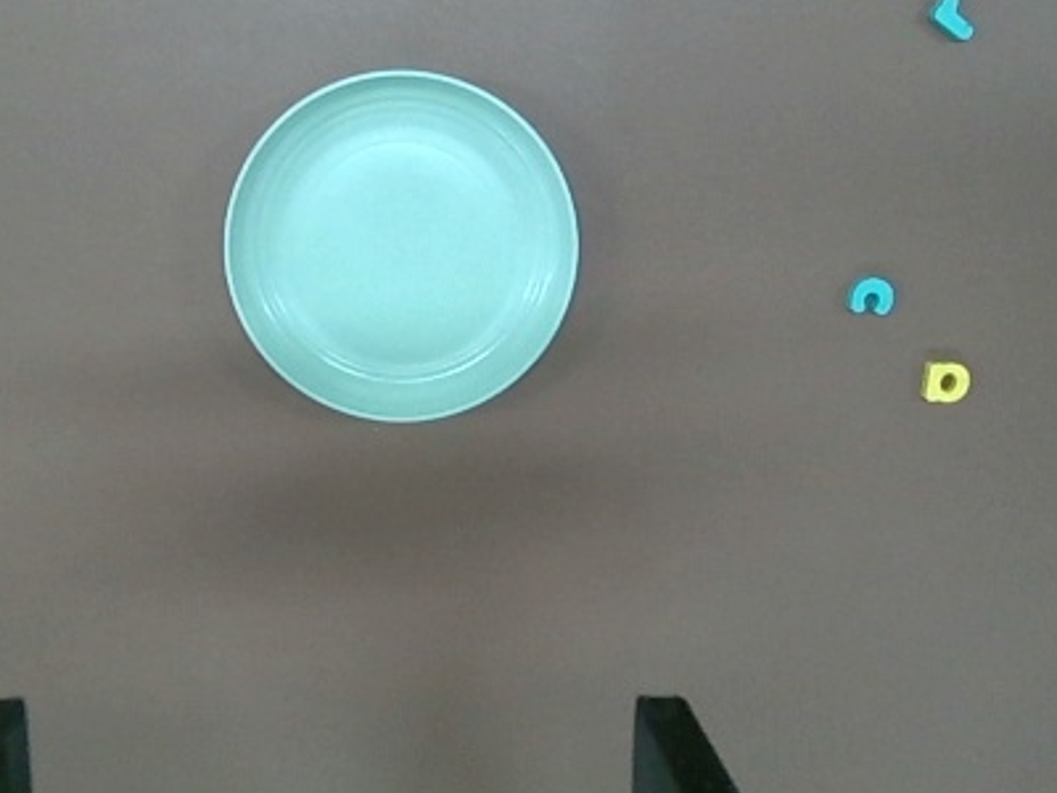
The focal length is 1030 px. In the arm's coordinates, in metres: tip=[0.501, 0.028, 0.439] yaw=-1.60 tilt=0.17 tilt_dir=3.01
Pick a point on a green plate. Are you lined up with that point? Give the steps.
Green plate: pixel (400, 215)
Where the gripper would land: (393, 247)
Offset right in the picture ≈ 0.004 m
Offset up in the picture ≈ 0.019 m
Picture right, in the arm's axes = (cos(yaw), sin(yaw)) = (cos(-1.60), sin(-1.60)) = (-0.029, -1.000)
Picture up, in the arm's axes = (-sin(yaw), cos(yaw)) = (1.000, -0.029)
Move = offset right × picture right + offset up × picture up = 0.004 × (-0.029, -1.000) + 0.019 × (1.000, -0.029) = (0.019, -0.005) m
Target = tip + move = (0.501, 0.028) + (0.019, -0.005) = (0.520, 0.023) m
Distance to move = √(0.019² + (-0.005)²) = 0.01965 m
Lined up (within 0.02 m)? 0.01965 < 0.02, so yes
